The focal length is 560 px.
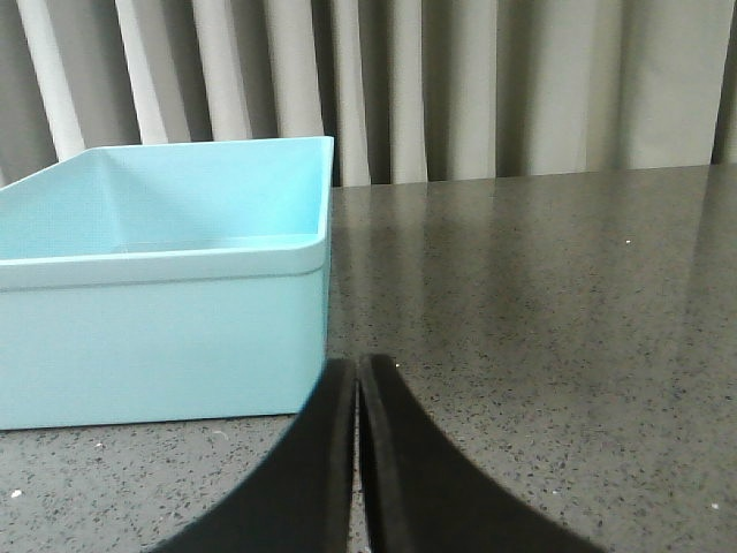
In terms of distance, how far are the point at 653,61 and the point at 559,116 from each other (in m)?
0.129

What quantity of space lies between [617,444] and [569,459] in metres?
0.028

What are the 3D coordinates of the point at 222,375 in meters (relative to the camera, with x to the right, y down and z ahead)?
(-0.076, 0.064, 0.293)

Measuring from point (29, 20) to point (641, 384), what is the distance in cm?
74.5

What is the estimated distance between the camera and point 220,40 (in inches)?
27.63

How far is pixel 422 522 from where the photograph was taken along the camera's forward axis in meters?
0.062

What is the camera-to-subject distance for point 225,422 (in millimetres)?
309

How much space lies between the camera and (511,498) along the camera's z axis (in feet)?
0.220

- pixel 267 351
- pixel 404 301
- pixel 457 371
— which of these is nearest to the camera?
pixel 267 351

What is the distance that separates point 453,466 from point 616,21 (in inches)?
30.39

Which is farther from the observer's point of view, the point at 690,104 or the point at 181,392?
the point at 690,104

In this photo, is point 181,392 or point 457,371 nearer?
point 181,392

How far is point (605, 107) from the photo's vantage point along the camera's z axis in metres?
0.756

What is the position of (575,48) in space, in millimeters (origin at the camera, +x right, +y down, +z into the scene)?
(256, -251, 708)

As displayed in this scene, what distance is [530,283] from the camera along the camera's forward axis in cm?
45.2

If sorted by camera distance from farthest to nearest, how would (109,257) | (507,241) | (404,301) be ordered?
(507,241), (404,301), (109,257)

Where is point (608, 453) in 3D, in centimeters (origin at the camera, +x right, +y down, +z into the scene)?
(11.5, 9.7, 27.3)

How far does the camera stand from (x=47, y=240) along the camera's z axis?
460mm

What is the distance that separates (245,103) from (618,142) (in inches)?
19.91

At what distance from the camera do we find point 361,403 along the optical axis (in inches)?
4.19

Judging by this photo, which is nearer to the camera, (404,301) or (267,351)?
(267,351)

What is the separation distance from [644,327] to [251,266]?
0.268 meters

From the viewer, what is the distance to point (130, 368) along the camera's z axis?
11.40 inches
